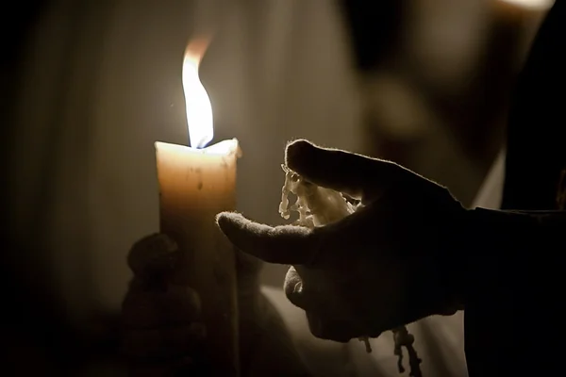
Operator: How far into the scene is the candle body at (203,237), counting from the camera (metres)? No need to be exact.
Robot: The camera is 0.66 metres from the candle body at (203,237).
